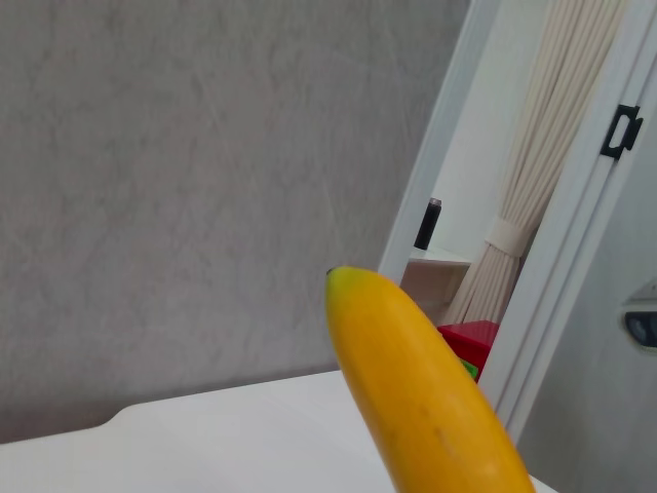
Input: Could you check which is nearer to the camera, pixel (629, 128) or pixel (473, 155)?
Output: Pixel (629, 128)
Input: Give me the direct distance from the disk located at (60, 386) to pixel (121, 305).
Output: No disk in view
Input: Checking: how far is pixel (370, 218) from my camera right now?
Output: 742 mm
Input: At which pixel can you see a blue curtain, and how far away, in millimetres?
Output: No blue curtain in this image
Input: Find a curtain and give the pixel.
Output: (544, 165)
